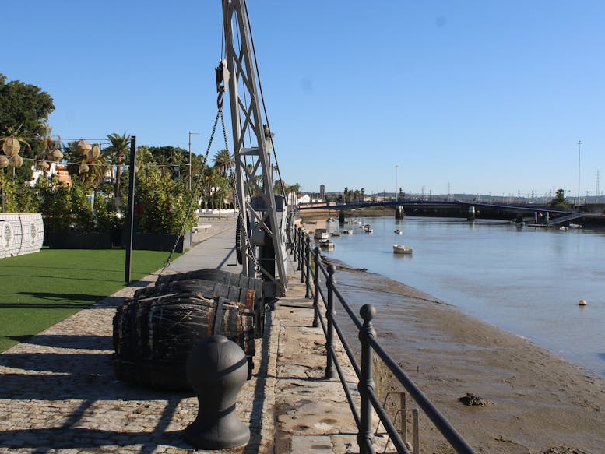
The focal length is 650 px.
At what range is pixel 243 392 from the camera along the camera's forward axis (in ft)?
21.2

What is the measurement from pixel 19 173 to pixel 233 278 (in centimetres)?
5053

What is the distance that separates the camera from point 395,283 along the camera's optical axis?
32039 millimetres

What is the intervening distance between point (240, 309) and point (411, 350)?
10.5 metres

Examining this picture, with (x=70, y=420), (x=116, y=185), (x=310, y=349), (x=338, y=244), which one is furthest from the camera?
(x=338, y=244)

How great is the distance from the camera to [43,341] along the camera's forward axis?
855 cm

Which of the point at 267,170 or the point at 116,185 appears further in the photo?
the point at 116,185

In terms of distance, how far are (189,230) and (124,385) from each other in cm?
2190

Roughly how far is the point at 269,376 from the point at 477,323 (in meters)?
16.1

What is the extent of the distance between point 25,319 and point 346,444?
6722mm

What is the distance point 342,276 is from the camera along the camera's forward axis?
33.2 metres

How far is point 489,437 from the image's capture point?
10.3m

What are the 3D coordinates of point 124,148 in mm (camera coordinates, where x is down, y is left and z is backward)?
(-8370, 18972, -68876)

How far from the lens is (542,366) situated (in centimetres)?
1611

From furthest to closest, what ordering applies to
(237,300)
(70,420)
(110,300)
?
(110,300) → (237,300) → (70,420)

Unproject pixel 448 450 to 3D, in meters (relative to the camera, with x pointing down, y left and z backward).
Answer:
(2.97, -1.94, -8.82)

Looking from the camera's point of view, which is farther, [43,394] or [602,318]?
[602,318]

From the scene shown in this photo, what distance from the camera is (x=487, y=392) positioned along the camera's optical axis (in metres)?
13.0

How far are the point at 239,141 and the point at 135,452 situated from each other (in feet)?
31.5

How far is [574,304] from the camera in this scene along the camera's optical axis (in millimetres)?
28324

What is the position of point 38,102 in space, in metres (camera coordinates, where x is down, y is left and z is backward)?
(-11.42, 24.21, -59.13)

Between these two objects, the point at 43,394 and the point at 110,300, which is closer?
the point at 43,394

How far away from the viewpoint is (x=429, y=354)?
1592 cm
